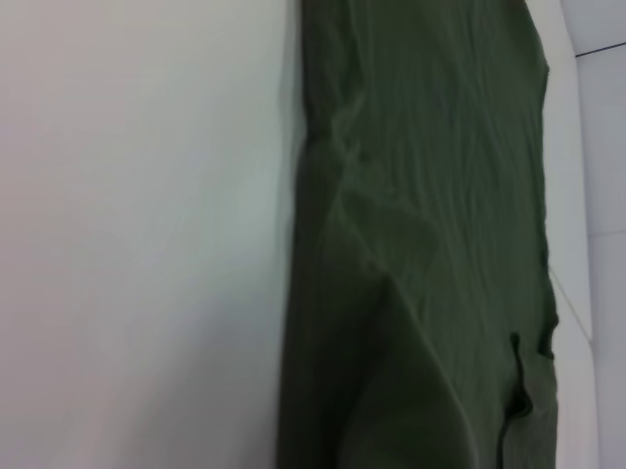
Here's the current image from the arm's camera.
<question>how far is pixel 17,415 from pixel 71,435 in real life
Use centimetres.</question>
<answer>About 1.6 centimetres, straight-line.</answer>
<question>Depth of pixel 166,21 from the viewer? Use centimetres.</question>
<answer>Estimated at 19.5 centimetres.</answer>
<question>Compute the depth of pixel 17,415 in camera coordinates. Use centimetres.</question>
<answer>About 13.6 centimetres.</answer>
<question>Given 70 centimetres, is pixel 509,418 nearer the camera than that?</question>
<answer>yes</answer>
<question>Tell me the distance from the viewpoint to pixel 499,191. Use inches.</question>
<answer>21.0 inches from the camera.</answer>
